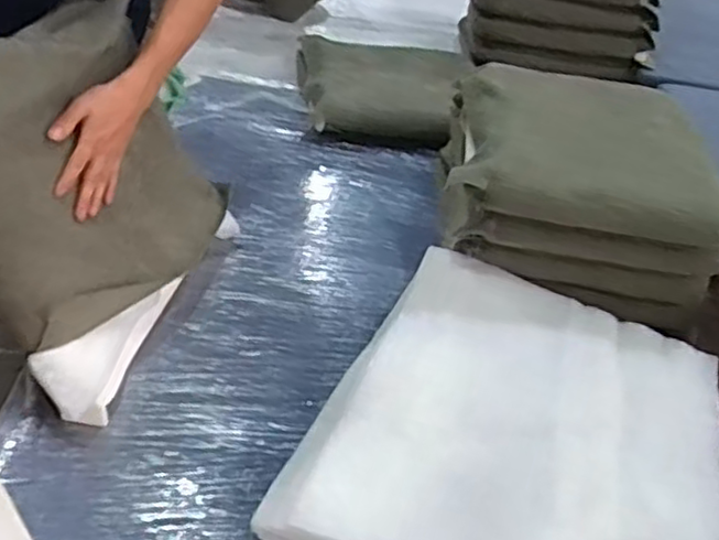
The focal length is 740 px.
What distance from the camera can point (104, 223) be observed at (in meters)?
0.996

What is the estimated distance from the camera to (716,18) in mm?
2098

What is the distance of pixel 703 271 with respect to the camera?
3.675 feet

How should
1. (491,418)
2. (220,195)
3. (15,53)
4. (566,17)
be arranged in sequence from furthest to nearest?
(566,17), (220,195), (491,418), (15,53)

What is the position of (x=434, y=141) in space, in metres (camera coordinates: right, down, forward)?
(0.153, -0.261, 1.502)

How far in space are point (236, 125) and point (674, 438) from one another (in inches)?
41.31

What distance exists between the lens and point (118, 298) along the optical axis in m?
0.995

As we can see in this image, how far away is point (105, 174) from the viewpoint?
988mm

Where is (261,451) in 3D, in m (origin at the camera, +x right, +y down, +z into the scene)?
(-0.127, 0.236, 0.971)

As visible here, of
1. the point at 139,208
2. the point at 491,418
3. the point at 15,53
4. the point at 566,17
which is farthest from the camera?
the point at 566,17

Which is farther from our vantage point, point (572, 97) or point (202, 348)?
point (572, 97)

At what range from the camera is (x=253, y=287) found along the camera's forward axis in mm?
1211

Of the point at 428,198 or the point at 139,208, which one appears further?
the point at 428,198

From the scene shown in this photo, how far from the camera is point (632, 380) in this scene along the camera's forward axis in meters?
1.035

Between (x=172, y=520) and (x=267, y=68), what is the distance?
1252mm

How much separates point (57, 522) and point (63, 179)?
0.413m

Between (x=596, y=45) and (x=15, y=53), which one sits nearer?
(x=15, y=53)

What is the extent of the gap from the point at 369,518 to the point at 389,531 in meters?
0.027

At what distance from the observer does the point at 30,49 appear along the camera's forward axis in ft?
2.894

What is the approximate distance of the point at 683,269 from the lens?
3.694 ft

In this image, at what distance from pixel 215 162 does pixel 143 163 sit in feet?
1.014

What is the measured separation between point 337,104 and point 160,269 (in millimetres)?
627

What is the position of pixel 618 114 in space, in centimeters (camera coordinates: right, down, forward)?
(44.2, -26.6, 123.8)
